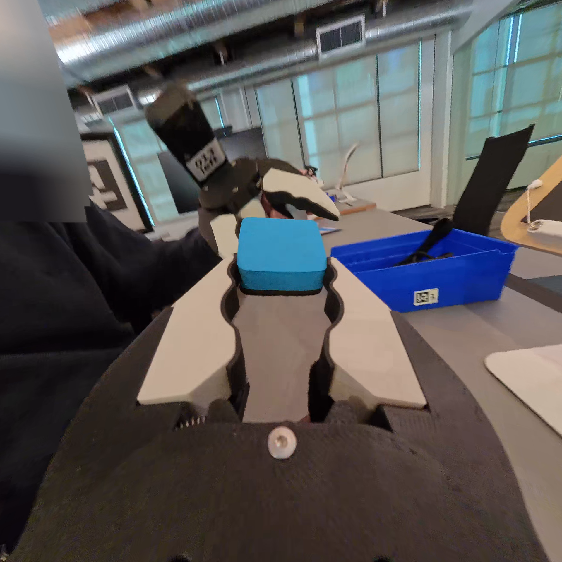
the surface at (238, 223) or the surface at (85, 233) farther away:
surface at (85, 233)
depth to the surface at (98, 347) (inches):
13
measured depth of the surface at (257, 44) (inches):
151
